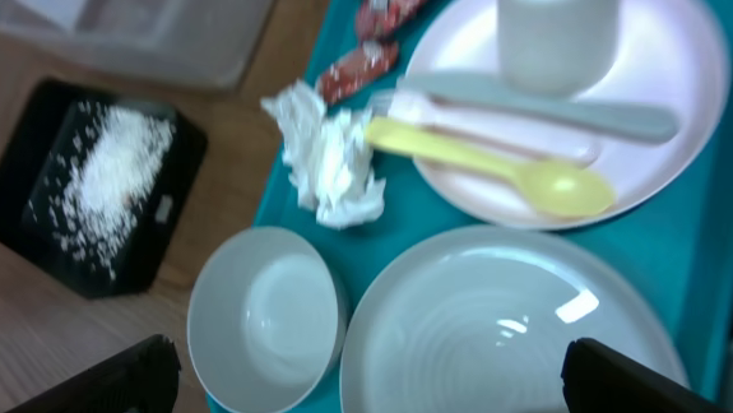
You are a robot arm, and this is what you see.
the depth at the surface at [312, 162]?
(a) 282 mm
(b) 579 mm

(a)

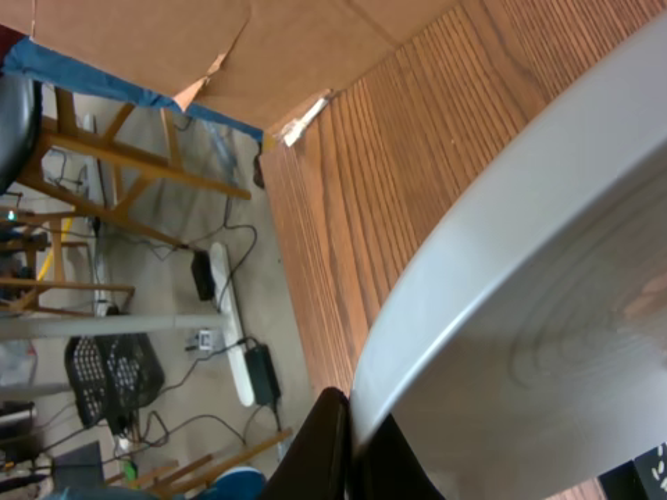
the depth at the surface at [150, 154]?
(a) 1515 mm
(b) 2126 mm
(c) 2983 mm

(a)

